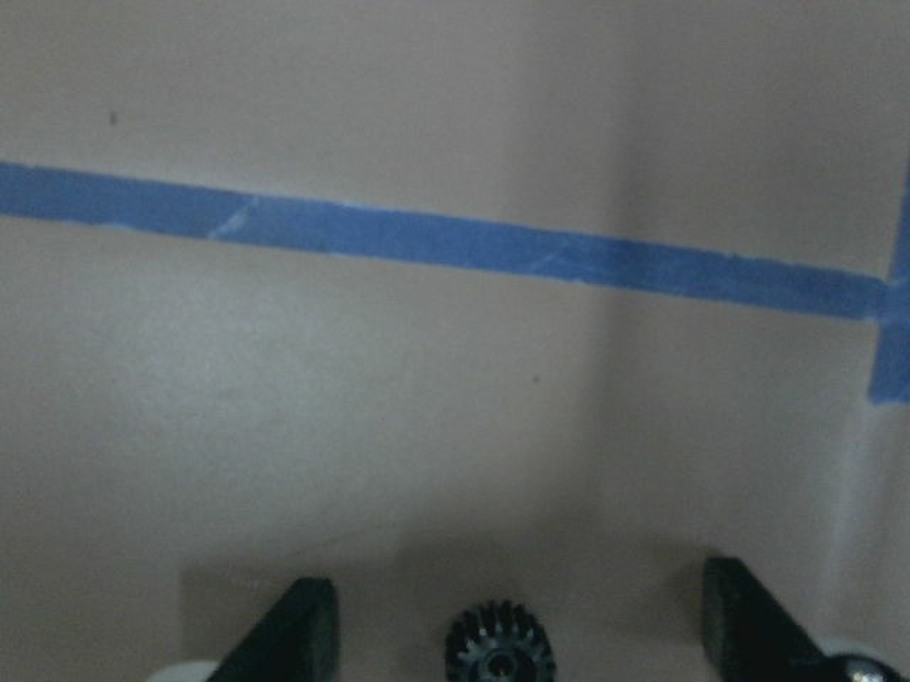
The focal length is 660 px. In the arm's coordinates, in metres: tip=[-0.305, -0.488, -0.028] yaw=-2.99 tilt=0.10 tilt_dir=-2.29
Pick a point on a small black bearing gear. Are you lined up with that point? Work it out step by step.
Small black bearing gear: at (498, 647)
Spot straight below the gripper: (509, 579)
Error right in the picture ≈ -0.007 m
Error up in the picture ≈ -0.003 m
Picture right, in the arm's axes = (cos(yaw), sin(yaw)) = (cos(-2.99), sin(-2.99)) = (-0.989, -0.151)
Picture up, in the arm's axes = (-sin(yaw), cos(yaw)) = (0.151, -0.989)
Move = error right · picture right + error up · picture up = -0.007 · (-0.989, -0.151) + (-0.003) · (0.151, -0.989) = (0.006, 0.004) m
Target = tip + move = (-0.305, -0.488) + (0.006, 0.004) = (-0.299, -0.484) m
Distance to move = √(0.006² + 0.004²) = 0.007 m
Lined up (within 0.02 m)? 0.007 < 0.02, so yes
